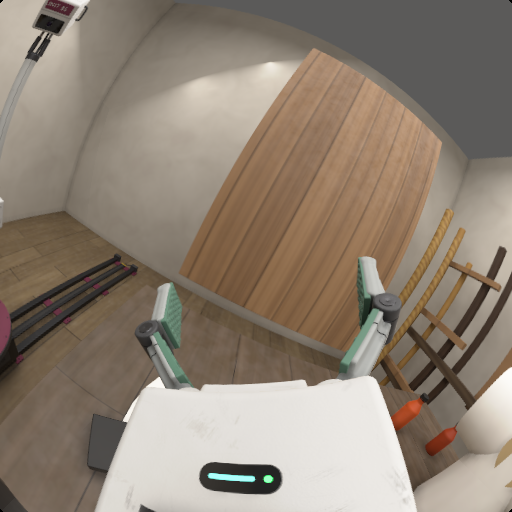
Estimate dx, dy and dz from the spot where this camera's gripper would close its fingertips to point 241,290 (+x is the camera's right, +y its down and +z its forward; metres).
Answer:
(-0.060, 0.107, 0.643)

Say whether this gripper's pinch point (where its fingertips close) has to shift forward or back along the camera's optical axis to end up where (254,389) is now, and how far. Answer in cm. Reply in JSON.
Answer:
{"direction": "back", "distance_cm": 9.8}

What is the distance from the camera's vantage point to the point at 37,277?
3.309 feet

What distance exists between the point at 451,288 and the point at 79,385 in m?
2.46

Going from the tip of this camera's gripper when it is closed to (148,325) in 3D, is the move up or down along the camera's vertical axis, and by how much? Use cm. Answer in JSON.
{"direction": "down", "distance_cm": 1.9}

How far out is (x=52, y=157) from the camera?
4.492ft

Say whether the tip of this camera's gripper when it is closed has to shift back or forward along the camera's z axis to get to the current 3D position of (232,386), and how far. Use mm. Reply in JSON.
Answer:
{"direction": "back", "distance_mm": 95}

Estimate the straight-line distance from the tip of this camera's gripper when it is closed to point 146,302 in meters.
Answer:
0.52

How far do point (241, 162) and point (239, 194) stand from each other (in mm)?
120

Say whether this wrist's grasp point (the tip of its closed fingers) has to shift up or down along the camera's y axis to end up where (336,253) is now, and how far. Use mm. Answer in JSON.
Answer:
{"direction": "up", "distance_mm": 31}

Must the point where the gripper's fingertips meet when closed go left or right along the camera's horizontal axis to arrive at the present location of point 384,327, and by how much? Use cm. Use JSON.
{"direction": "right", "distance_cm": 5.6}

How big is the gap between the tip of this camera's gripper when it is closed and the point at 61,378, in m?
0.40

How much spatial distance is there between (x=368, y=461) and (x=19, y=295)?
1.76 meters

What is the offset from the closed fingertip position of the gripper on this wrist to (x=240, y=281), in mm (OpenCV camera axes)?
(-63, 73, 637)

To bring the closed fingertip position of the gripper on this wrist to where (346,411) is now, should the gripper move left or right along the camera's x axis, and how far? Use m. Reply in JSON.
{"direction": "right", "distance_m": 0.017}

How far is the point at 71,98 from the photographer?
3.797 feet

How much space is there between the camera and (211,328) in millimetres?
610

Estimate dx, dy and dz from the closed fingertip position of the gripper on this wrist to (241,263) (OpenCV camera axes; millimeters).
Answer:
(-59, 6, 628)

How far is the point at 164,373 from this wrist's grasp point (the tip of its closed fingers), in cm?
9.3

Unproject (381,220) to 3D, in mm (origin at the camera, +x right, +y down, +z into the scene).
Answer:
(511, -144, 774)
